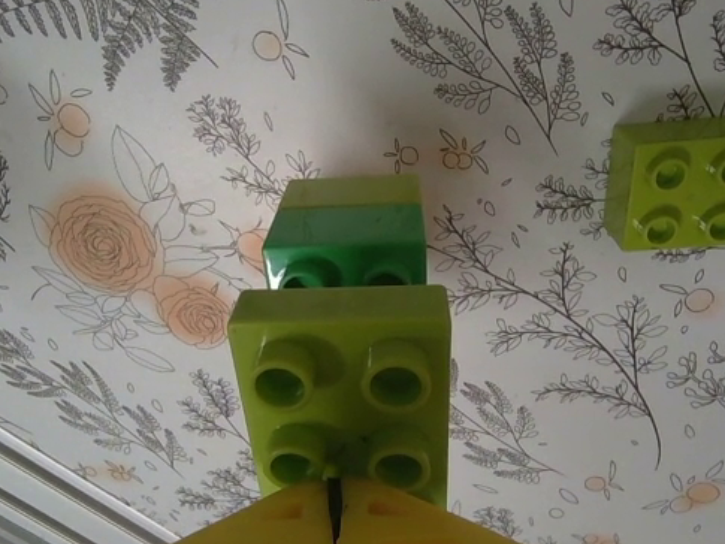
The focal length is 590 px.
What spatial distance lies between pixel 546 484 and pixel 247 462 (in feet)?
0.413

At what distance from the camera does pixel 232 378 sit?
22.6 cm

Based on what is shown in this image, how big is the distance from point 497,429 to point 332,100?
0.461 ft

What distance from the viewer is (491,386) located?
221mm

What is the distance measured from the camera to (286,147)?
0.592 feet

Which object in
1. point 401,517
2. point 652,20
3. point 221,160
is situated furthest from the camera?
point 221,160

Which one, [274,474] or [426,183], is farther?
[426,183]

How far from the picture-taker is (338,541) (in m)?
0.070

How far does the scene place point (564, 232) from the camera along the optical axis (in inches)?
7.46

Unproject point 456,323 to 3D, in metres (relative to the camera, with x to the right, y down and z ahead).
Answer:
(0.033, 0.018, 0.208)

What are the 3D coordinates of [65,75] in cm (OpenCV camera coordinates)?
(-9.0, -6.0, 17.2)

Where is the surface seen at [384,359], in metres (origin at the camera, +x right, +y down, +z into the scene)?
(0.003, 0.012, 0.083)

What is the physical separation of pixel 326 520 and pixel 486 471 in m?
0.183

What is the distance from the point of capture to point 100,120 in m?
0.179

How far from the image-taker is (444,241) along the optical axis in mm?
193

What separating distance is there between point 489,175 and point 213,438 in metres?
0.155

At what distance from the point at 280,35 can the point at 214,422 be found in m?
0.153

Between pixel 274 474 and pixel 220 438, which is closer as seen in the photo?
pixel 274 474

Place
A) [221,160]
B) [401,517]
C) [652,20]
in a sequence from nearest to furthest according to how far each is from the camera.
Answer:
[401,517] → [652,20] → [221,160]

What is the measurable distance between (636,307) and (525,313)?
0.119 feet

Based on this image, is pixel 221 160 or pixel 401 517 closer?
pixel 401 517

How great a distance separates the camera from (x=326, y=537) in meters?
0.070

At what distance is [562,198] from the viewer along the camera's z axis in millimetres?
184
